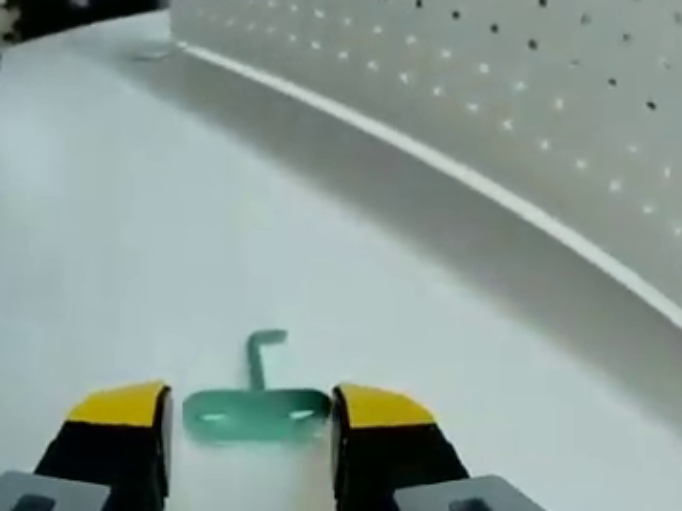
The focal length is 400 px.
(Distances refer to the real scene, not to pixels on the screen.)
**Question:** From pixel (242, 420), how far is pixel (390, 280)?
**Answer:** 9.6 centimetres.

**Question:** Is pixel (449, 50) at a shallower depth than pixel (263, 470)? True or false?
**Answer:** False.

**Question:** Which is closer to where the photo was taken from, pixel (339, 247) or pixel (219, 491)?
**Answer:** Pixel (219, 491).

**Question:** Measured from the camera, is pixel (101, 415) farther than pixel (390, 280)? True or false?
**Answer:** False.

